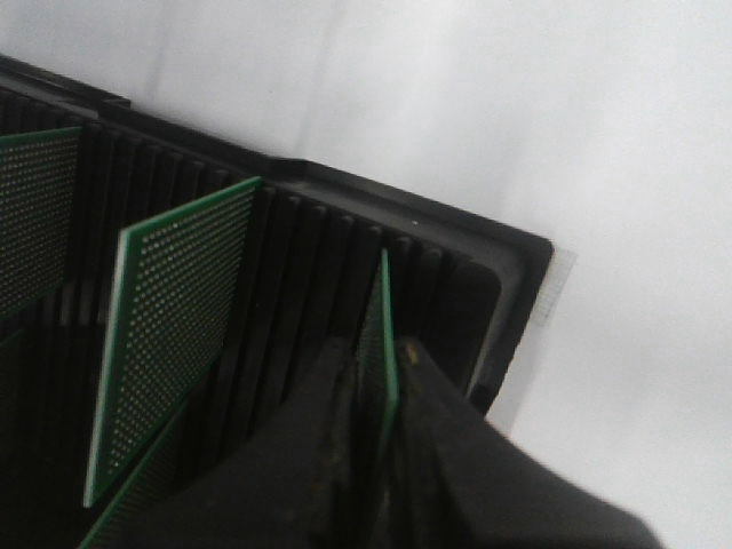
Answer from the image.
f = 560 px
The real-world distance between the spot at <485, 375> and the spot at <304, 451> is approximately 4.4 inches.
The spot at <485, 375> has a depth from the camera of 7.0 inches.
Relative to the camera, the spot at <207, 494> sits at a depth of 2.5 inches.
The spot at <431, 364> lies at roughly 4.3 inches from the camera.
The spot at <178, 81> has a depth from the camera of 9.0 inches.
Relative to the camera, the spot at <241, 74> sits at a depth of 8.5 inches.
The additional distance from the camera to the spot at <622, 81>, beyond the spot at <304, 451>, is 3.5 inches.
